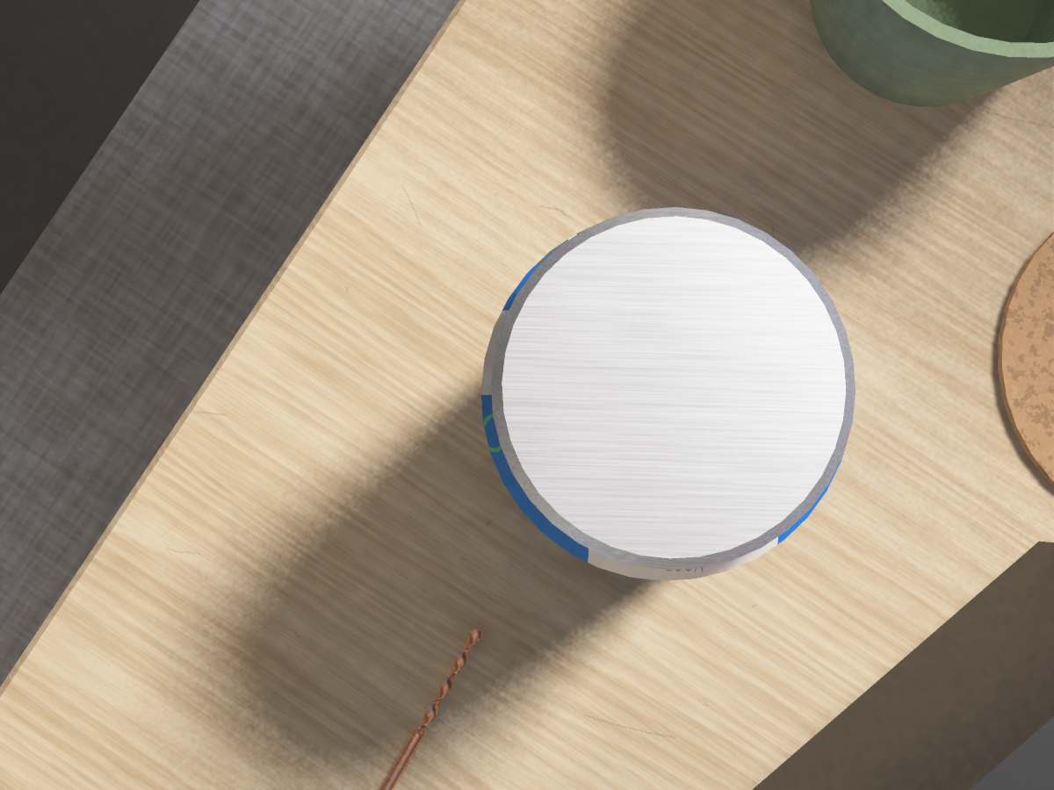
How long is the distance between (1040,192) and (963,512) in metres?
0.085

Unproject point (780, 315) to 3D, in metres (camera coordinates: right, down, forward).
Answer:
(0.044, -0.014, 0.273)

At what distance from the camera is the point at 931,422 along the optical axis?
0.406 m

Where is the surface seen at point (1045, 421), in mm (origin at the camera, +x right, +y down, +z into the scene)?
(131, 7, 401)

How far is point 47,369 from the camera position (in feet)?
3.955

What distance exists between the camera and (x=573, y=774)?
40.2 cm

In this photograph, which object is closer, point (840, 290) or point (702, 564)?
point (702, 564)

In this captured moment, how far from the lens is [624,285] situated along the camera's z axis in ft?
0.898

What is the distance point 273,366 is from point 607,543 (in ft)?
0.542

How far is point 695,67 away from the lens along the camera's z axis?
0.414 metres

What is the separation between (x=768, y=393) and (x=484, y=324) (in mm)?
150

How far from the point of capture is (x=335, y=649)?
40.6 centimetres

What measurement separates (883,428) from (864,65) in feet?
0.301

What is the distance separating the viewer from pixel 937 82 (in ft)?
1.204

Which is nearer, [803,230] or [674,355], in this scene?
[674,355]

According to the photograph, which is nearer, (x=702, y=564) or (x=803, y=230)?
(x=702, y=564)

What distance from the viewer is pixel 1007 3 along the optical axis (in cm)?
40.9

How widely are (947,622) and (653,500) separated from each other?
160 mm

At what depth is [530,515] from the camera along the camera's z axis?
29.1cm

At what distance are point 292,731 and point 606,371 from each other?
0.578 feet

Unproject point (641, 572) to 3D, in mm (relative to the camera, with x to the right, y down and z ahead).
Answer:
(21, 32, 289)
